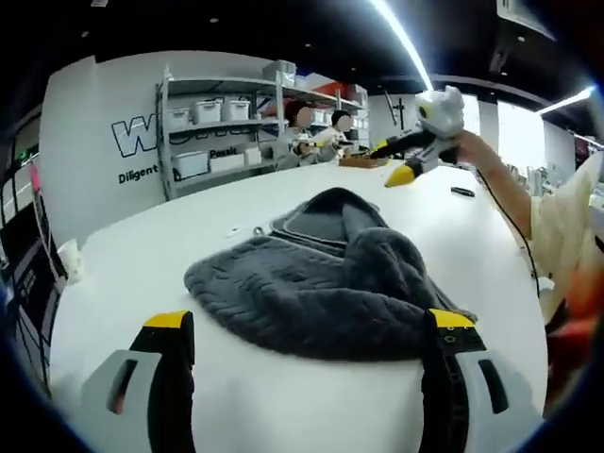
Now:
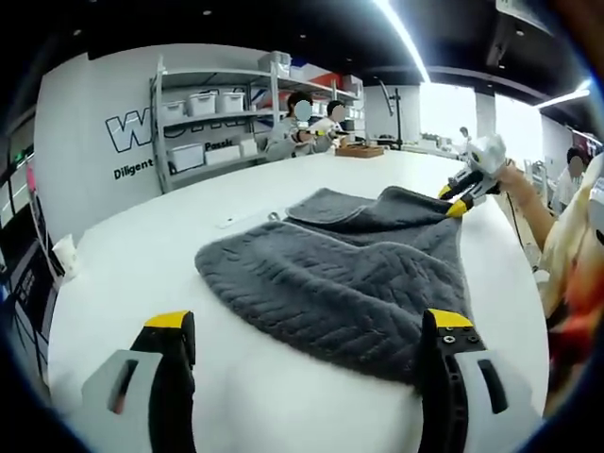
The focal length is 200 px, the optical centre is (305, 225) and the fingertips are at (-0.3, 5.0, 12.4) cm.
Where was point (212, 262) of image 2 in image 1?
[203, 280]
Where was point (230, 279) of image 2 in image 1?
[222, 298]
